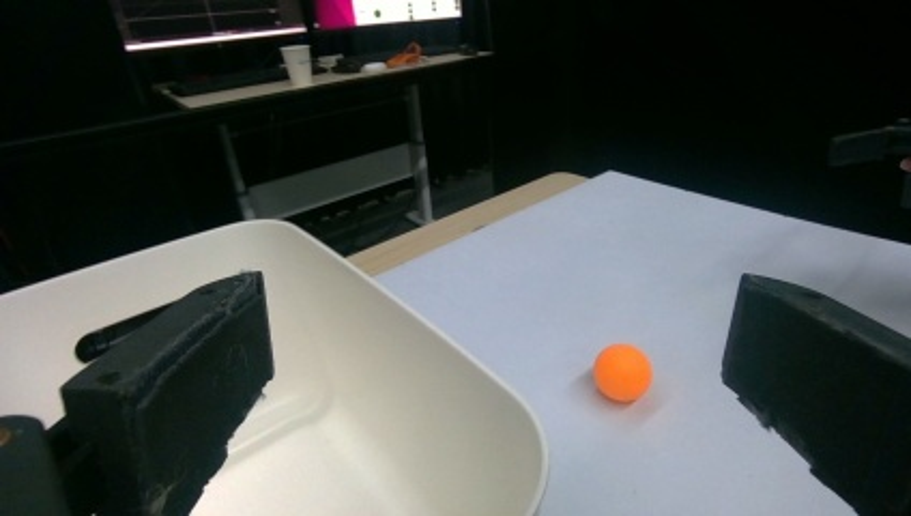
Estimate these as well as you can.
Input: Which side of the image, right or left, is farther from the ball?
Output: left
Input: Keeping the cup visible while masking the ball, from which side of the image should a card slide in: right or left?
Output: right
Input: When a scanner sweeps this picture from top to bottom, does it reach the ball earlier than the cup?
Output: no
